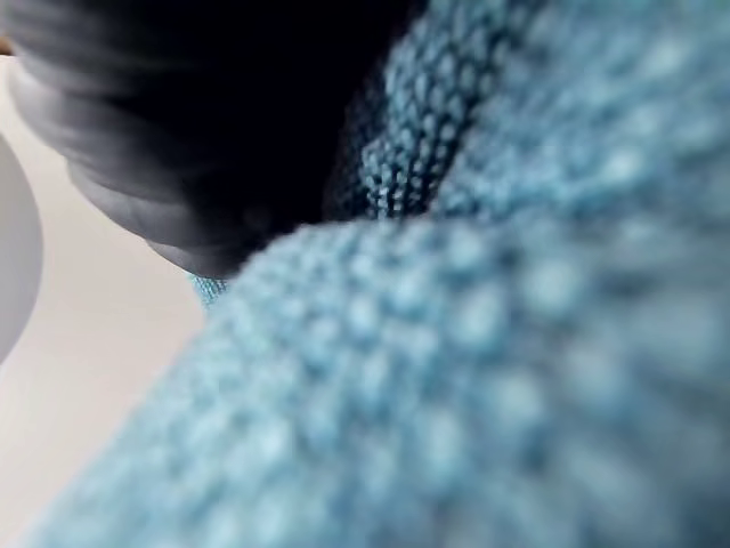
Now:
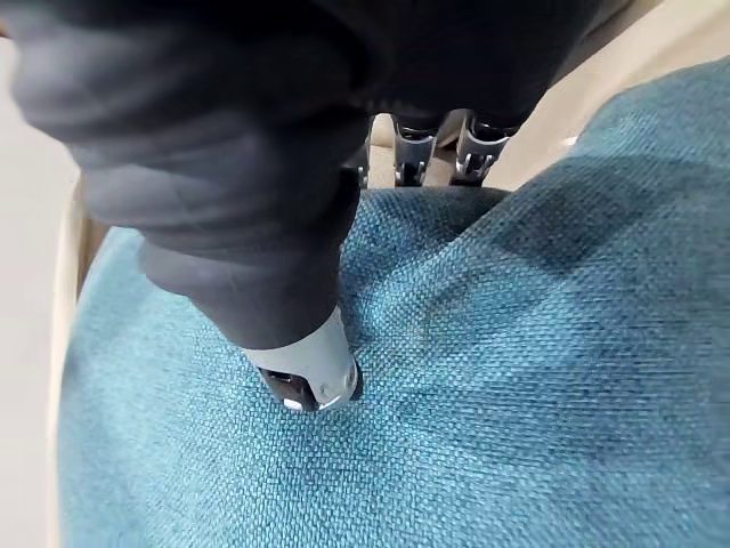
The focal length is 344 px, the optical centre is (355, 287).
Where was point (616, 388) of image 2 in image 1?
out of view
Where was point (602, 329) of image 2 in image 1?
out of view
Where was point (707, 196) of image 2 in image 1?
out of view
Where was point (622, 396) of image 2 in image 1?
out of view
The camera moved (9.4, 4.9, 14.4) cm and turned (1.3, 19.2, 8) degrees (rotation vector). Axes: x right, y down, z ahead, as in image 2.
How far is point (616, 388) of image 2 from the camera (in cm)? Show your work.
Same point in image 1: out of view, so can't triangulate
Estimated depth: about 10.1 cm
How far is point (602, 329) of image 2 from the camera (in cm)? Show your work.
Same point in image 1: out of view, so can't triangulate
Estimated depth: about 10.5 cm
